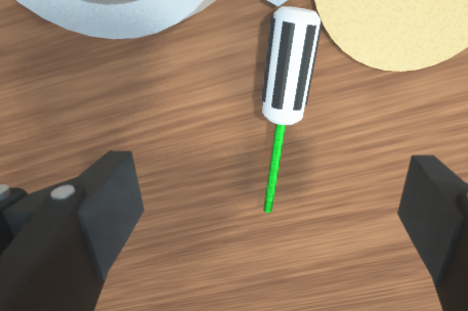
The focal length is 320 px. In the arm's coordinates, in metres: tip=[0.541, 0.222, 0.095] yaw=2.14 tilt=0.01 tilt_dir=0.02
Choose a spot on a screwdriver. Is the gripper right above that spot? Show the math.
Screwdriver: at (288, 78)
Spot straight below the gripper: (272, 104)
Error right in the picture ~ 0.008 m
Error up in the picture ~ 0.014 m
Picture right, in the arm's axes = (cos(yaw), sin(yaw)) = (cos(2.14), sin(2.14)) = (-0.539, 0.842)
Picture up, in the arm's axes = (-sin(yaw), cos(yaw)) = (-0.842, -0.539)
Move = error right * picture right + error up * picture up = 0.008 * (-0.539, 0.842) + 0.014 * (-0.842, -0.539) = (-0.016, -0.001) m
New position = tip + move = (0.541, 0.222) + (-0.016, -0.001) = (0.525, 0.221) m
Distance to move = sqrt((-0.016)**2 + (-0.001)**2) = 0.016 m
Lined up (within 0.02 m)? 0.016 < 0.02, so yes
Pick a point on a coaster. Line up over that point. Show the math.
Coaster: at (411, 2)
Spot straight below the gripper: (272, 104)
Error right in the picture ~ 0.067 m
Error up in the picture ~ 0.047 m
Picture right, in the arm's axes = (cos(yaw), sin(yaw)) = (cos(2.14), sin(2.14)) = (-0.539, 0.842)
Picture up, in the arm's axes = (-sin(yaw), cos(yaw)) = (-0.842, -0.539)
Move = error right * picture right + error up * picture up = 0.067 * (-0.539, 0.842) + 0.047 * (-0.842, -0.539) = (-0.076, 0.031) m
New position = tip + move = (0.541, 0.222) + (-0.076, 0.031) = (0.465, 0.253) m
Distance to move = sqrt((-0.076)**2 + 0.031**2) = 0.082 m
Lined up already (within 0.02 m)? 0.082 >= 0.02, so no
